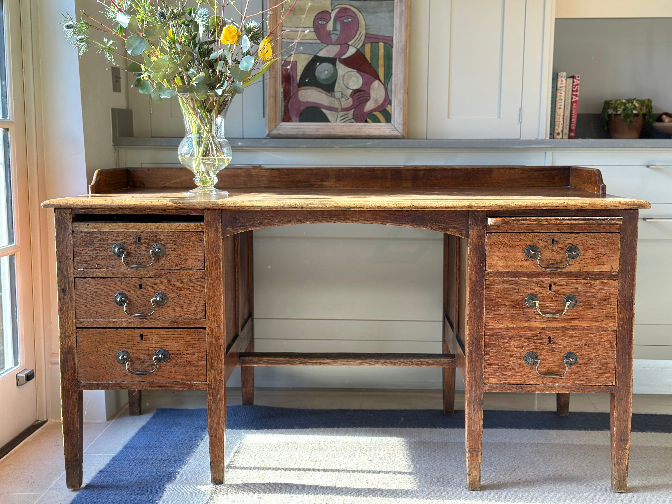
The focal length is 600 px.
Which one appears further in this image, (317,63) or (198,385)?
(317,63)

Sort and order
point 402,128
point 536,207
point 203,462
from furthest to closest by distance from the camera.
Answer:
point 402,128, point 203,462, point 536,207

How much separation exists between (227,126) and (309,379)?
108 cm

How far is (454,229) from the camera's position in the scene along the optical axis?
5.45 ft

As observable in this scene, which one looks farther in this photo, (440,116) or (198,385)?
(440,116)

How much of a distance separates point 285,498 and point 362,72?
1523 millimetres

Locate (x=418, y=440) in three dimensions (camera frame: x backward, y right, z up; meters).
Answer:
(-2.07, 0.28, -0.64)

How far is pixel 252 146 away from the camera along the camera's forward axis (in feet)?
7.55

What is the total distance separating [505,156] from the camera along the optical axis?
7.58ft

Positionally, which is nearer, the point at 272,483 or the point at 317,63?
the point at 272,483

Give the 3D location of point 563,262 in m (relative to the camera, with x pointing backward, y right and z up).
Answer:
(-1.62, 0.61, -0.03)

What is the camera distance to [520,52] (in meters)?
2.29

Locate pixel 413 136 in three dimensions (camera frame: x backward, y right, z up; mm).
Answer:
(-2359, 304, 451)

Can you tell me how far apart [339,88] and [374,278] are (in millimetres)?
753

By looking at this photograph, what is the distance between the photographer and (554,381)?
1.67 meters

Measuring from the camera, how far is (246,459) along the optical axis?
1931 millimetres

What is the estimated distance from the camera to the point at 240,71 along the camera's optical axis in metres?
1.69

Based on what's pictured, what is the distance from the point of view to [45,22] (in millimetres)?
2012

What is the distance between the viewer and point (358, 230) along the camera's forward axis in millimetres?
2385

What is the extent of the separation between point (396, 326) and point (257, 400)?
2.07ft

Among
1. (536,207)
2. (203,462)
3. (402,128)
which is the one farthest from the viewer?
(402,128)

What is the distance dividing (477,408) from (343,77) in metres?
1.32

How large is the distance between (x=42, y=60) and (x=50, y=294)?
812mm
